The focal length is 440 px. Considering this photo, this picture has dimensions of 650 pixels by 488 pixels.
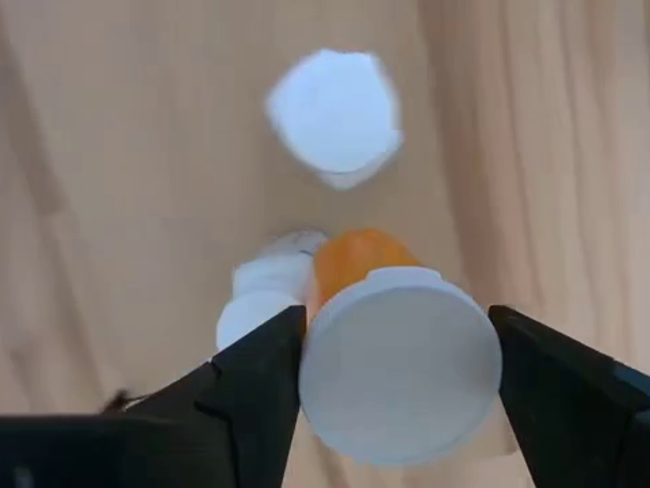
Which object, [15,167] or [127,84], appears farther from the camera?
[15,167]

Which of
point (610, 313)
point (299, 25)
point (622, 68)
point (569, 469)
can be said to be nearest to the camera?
point (569, 469)

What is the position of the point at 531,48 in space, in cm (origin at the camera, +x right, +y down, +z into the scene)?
(13.2, -12.5, 26.6)

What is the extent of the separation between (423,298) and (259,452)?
0.133ft

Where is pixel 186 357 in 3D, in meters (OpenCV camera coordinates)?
(-0.075, 0.062, 0.246)

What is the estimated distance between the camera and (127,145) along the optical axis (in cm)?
22.8

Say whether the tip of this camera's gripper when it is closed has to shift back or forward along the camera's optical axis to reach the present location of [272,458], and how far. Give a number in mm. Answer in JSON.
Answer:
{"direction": "back", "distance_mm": 29}

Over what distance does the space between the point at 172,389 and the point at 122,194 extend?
191mm

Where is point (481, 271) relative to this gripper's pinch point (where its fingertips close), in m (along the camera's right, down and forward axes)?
(0.087, 0.000, 0.182)

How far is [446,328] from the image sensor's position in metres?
0.087

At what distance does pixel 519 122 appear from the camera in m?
0.273

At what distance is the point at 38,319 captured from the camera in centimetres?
28.7

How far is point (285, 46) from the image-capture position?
0.221m

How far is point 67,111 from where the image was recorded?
22.5 cm

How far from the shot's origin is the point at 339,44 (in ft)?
0.725

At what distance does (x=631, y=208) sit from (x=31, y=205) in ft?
1.275

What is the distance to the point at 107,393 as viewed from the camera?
0.296 m

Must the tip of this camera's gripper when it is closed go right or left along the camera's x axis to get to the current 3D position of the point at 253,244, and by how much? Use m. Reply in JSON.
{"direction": "left", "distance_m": 0.057}

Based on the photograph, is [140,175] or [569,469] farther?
[140,175]

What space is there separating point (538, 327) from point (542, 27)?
0.829 ft

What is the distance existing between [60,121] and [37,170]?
6.3 centimetres

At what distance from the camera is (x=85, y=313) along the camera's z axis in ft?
0.941

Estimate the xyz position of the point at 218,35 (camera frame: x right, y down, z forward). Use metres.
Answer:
(-0.052, -0.103, 0.220)

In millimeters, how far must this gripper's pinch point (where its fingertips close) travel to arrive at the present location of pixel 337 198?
134

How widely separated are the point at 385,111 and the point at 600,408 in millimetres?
110

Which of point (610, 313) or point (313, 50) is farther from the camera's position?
point (610, 313)

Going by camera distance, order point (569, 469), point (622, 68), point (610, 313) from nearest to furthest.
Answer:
point (569, 469) → point (622, 68) → point (610, 313)
